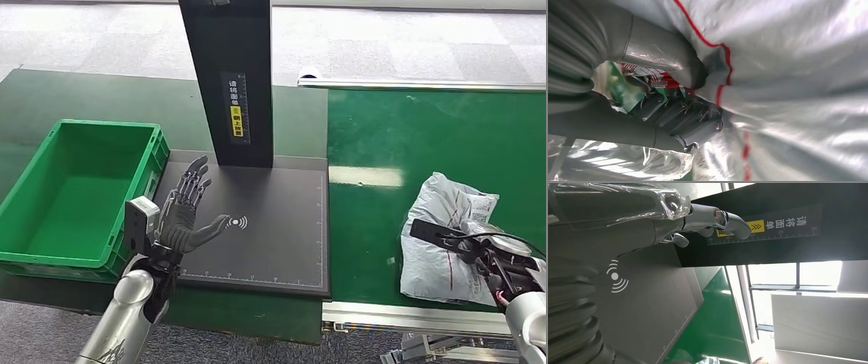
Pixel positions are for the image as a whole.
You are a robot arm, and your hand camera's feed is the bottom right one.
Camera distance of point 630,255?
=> ~26 cm
